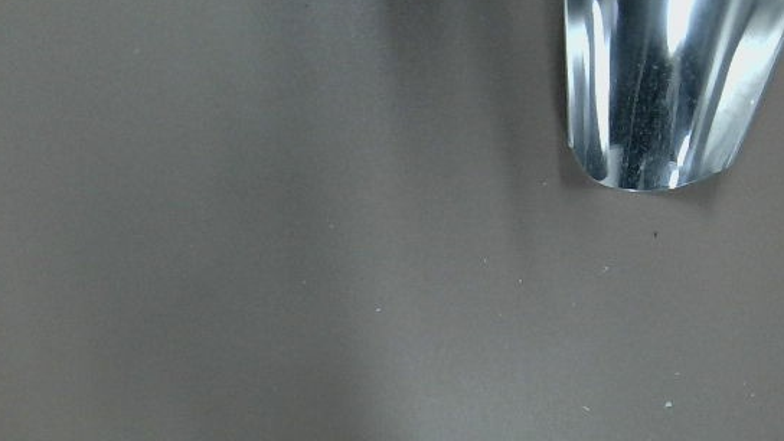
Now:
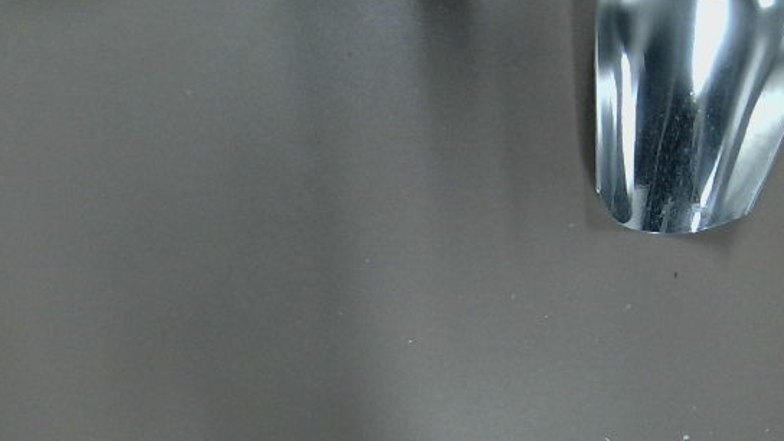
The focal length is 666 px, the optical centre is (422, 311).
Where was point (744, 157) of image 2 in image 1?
[724, 107]
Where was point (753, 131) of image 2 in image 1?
[733, 79]
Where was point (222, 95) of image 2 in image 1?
[173, 53]
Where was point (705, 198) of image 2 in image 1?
[683, 154]
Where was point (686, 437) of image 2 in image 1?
[669, 404]
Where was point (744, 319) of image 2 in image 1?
[727, 279]
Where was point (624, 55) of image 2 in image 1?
[595, 1]
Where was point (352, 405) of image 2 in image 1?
[320, 379]
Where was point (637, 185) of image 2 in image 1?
[613, 142]
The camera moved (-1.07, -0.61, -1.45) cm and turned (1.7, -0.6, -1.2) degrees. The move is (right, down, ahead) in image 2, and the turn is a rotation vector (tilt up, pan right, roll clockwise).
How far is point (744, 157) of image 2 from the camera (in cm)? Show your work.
Match in image 1: (724, 107)
Lens distortion: small
With the camera's turn undone = (724, 107) rotated by (-1.7, 0.6, 1.2) degrees = (734, 134)
Parallax in y = 134 - 157 = -23 px
Pixels from centre = 134 - 311 = -177 px
Depth = (focal length * move down - pixels from centre * move ahead) / parallax = (666 * (-0.61) - (-177) * (-1.45)) / (-23) = (-406.26 - 256.65) / (-23) = -662.91 / (-23) = 28.8 cm
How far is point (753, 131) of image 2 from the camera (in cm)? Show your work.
Match in image 1: (733, 79)
Lens distortion: small
With the camera's turn undone = (733, 79) rotated by (-1.7, 0.6, 1.2) degrees = (743, 106)
Parallax in y = 106 - 131 = -25 px
Pixels from centre = 106 - 311 = -205 px
Depth = (focal length * move down - pixels from centre * move ahead) / parallax = (666 * (-0.61) - (-205) * (-1.45)) / (-25) = (-406.26 - 297.25) / (-25) = -703.51 / (-25) = 28.1 cm
